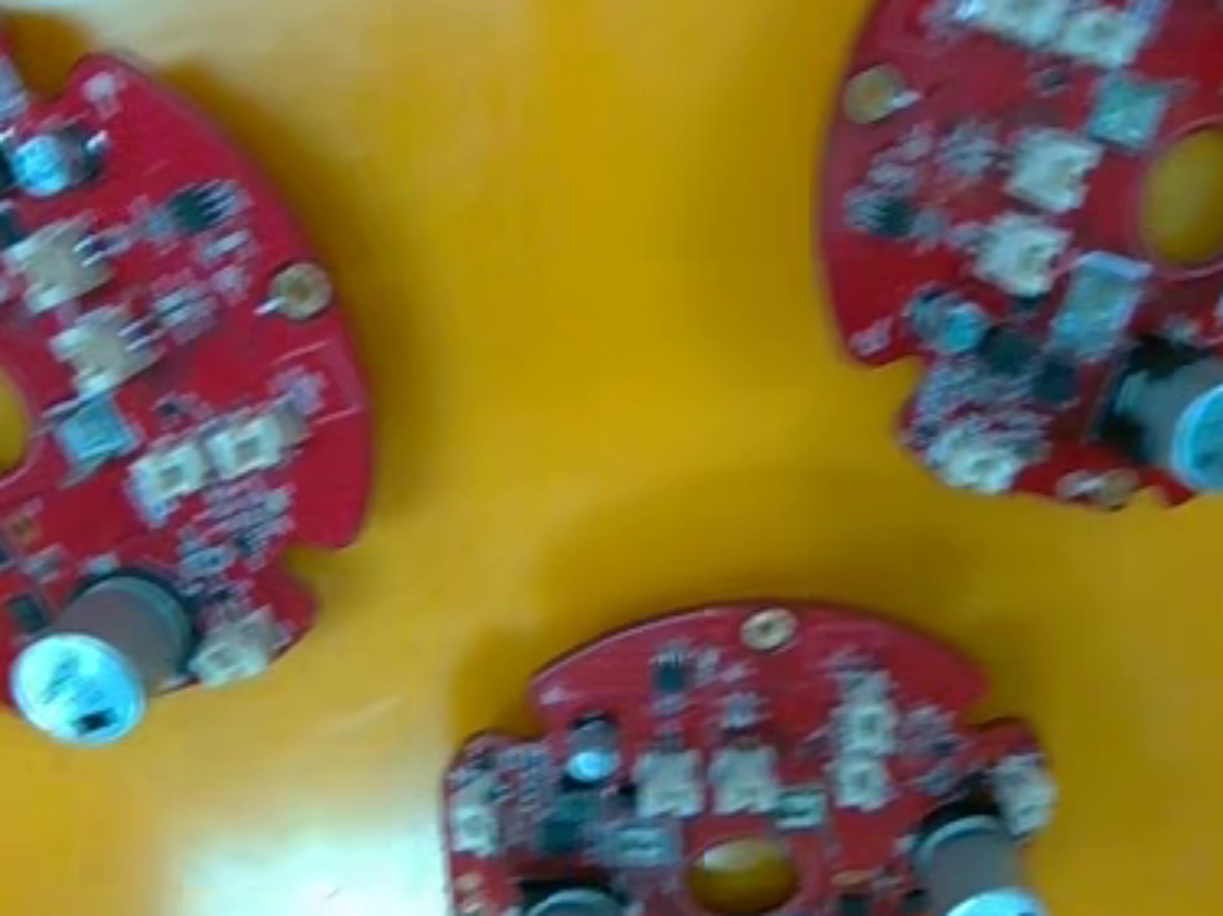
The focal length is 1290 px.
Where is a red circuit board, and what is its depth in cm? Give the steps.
Pixel: (839, 741)
Edge pixels: (445, 814), (1048, 814)
Size in the image = 1048 - 445 = 603 px
Physical size ~ 9.2 cm
Depth = focal length * physical size / size in the image = 1290 * 9.2 / 603 = 19.7 cm
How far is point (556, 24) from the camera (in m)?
0.159
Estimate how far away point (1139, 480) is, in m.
0.184
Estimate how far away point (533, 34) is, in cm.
15.9
